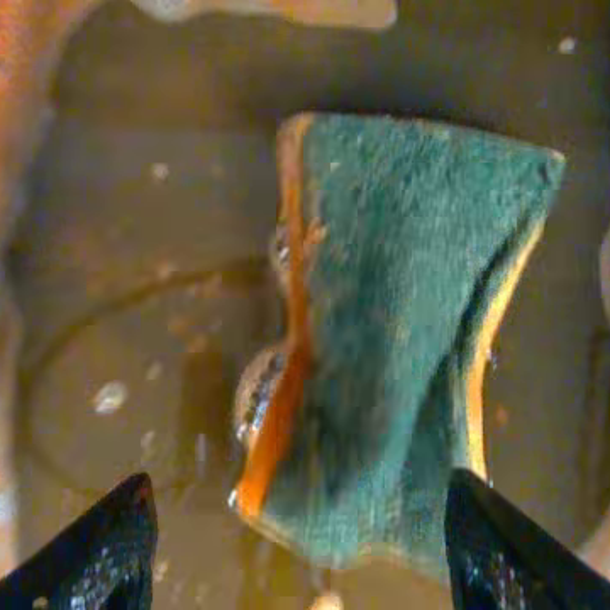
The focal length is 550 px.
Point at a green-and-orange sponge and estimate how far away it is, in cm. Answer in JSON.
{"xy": [397, 339], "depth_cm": 12.2}
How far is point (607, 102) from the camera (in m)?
0.134
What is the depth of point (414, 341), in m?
0.122
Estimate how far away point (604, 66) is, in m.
0.133
